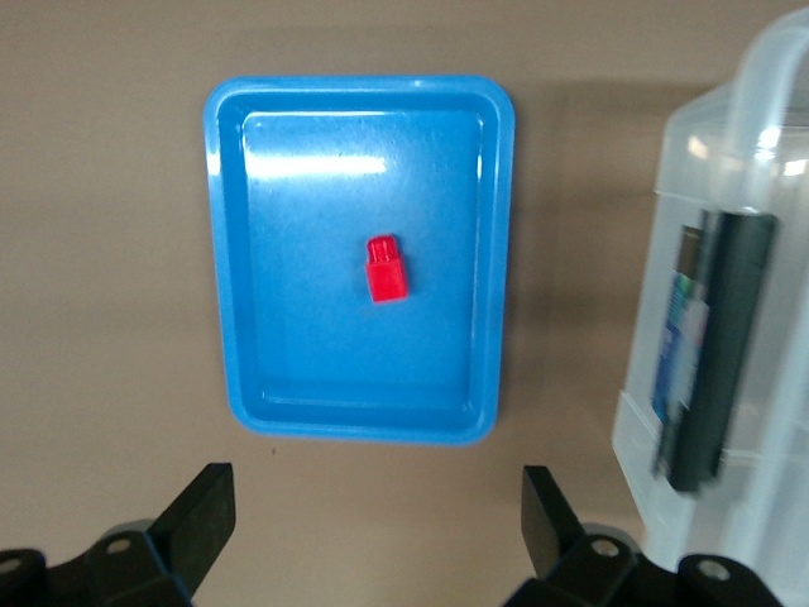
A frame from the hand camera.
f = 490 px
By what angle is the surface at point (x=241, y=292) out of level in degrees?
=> 65 degrees.
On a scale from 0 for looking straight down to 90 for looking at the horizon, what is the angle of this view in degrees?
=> 15 degrees.
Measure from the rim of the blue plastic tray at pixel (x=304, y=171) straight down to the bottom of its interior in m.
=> 0.028 m.
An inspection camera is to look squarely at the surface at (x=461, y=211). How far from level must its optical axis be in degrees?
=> 90 degrees.
